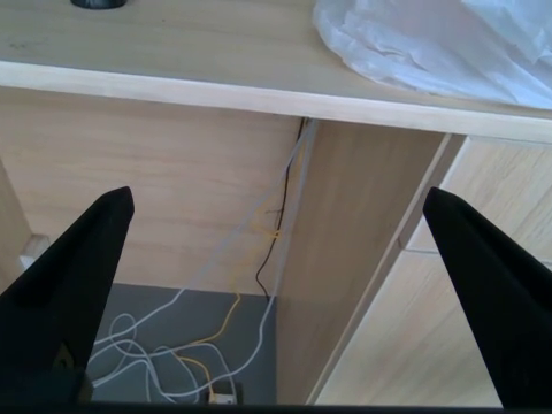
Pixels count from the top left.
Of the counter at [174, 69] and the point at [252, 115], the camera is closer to the counter at [174, 69].
